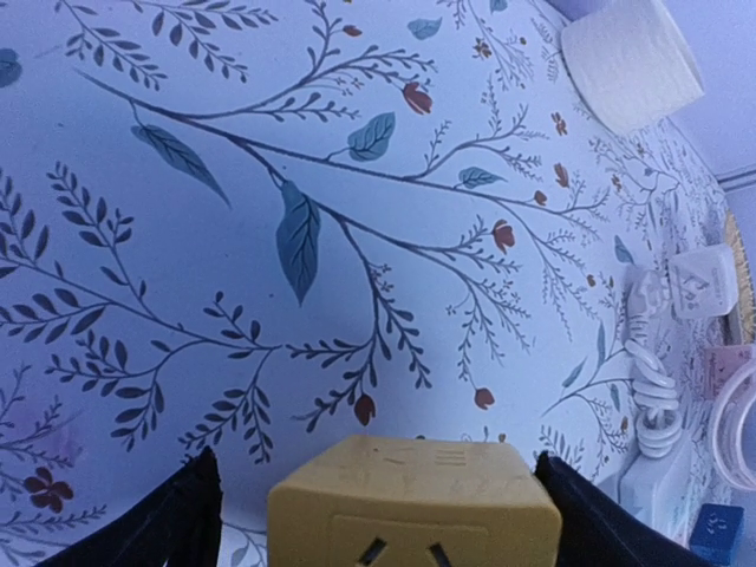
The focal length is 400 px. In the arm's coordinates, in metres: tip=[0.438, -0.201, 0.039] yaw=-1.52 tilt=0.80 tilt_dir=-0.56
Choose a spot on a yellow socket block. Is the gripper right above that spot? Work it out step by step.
Yellow socket block: at (382, 501)
Going straight down, the gripper lands at: (375, 482)
Error right in the picture ≈ -0.015 m
Error up in the picture ≈ 0.007 m (as if seen from straight overhead; perspective puts the point's pixel below the landing spot)
Picture right, in the arm's axes = (cos(yaw), sin(yaw)) = (cos(-1.52), sin(-1.52)) = (0.051, -0.999)
Picture up, in the arm's axes = (-sin(yaw), cos(yaw)) = (0.999, 0.051)
Move = error right * picture right + error up * picture up = -0.015 * (0.051, -0.999) + 0.007 * (0.999, 0.051) = (0.006, 0.015) m
New position = tip + move = (0.438, -0.201) + (0.006, 0.015) = (0.444, -0.186) m
Length of the move = sqrt(0.006^2 + 0.015^2) = 0.016 m
Lined up (within 0.02 m)? 0.016 < 0.02, so yes
